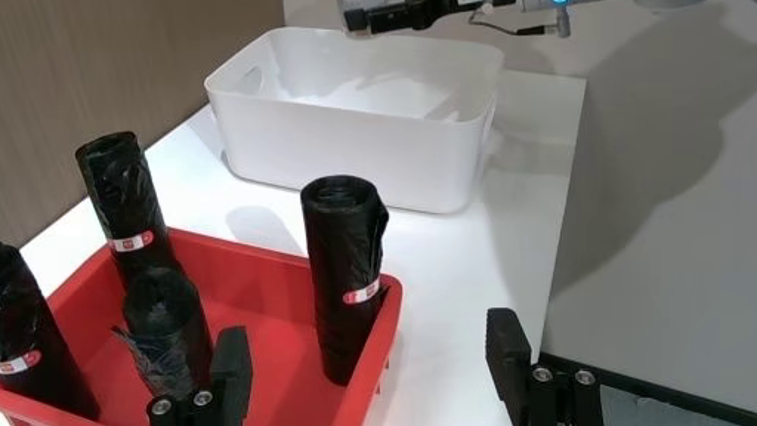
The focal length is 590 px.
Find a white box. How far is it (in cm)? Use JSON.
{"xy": [357, 136], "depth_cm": 56.1}
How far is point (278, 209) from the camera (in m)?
0.614
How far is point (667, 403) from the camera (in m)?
1.161
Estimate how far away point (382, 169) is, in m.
0.575
